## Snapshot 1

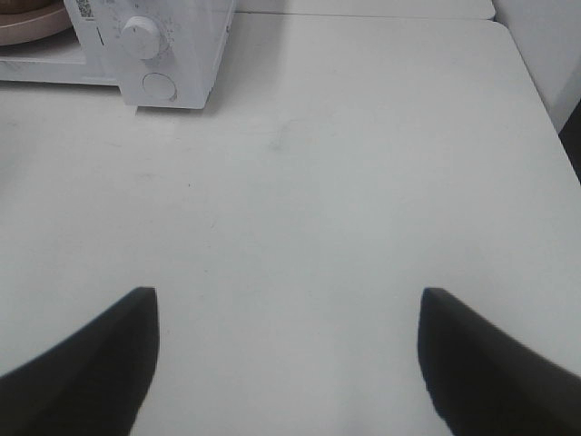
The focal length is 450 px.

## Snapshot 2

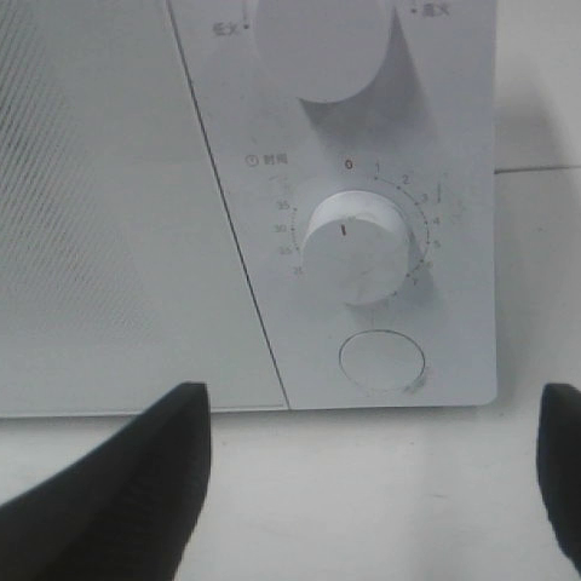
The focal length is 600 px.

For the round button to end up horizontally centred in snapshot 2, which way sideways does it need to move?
left
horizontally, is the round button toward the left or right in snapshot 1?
left
